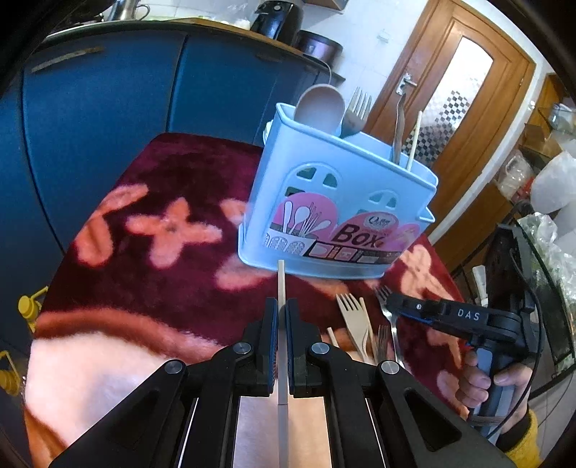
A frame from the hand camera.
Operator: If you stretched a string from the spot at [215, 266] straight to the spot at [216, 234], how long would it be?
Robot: About 4.2 centimetres
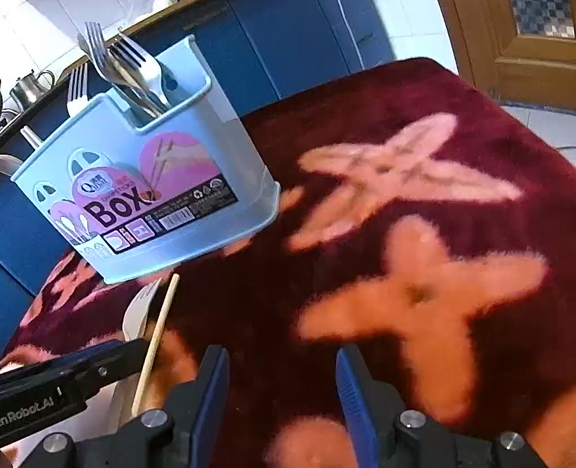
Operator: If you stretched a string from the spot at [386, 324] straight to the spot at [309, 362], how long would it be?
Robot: About 3.6 centimetres
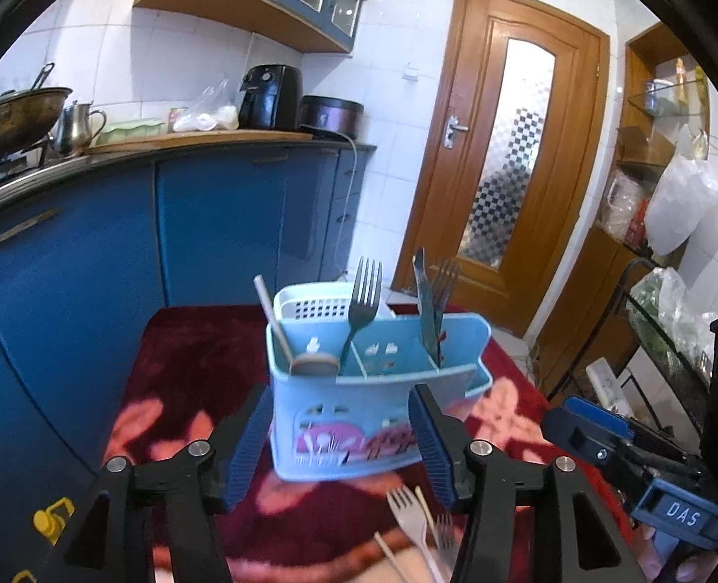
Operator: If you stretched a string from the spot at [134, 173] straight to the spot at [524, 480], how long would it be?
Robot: About 59.8 centimetres
